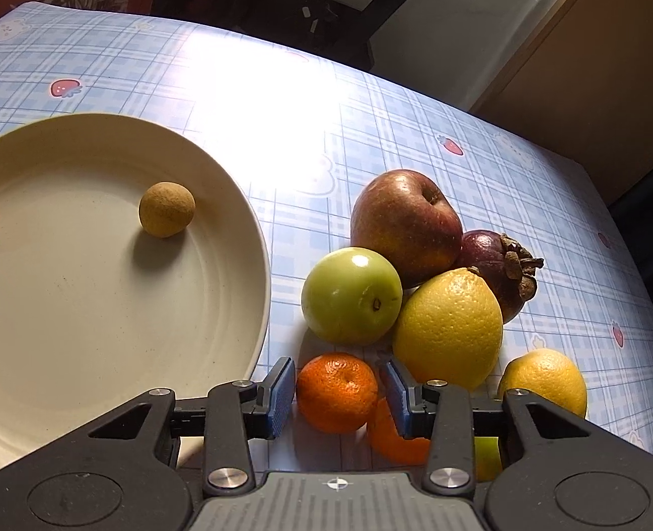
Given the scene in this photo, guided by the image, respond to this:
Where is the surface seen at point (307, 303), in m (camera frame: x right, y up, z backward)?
(-0.008, -0.017, -0.168)

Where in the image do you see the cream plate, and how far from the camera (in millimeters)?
[94, 339], 141 millimeters

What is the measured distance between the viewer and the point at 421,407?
0.325 feet

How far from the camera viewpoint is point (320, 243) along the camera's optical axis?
0.221 meters

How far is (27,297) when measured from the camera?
134 millimetres

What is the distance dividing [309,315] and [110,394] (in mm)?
96

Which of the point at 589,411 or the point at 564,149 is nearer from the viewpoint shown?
the point at 589,411

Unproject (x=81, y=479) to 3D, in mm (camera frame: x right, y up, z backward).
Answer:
(-47, -40, -52)

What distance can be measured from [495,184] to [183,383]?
33.3cm

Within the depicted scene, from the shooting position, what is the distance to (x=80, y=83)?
0.710 feet

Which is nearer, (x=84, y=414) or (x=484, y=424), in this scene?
(x=484, y=424)

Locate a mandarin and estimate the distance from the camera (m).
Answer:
(337,392), 0.150 m

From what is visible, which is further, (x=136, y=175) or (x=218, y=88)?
(x=218, y=88)

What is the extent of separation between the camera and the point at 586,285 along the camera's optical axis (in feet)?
1.066

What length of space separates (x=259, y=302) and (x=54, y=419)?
0.105 meters

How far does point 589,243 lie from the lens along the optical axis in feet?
1.244

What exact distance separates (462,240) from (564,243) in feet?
0.723

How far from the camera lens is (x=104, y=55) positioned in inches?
9.55

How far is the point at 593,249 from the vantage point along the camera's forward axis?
14.85 inches
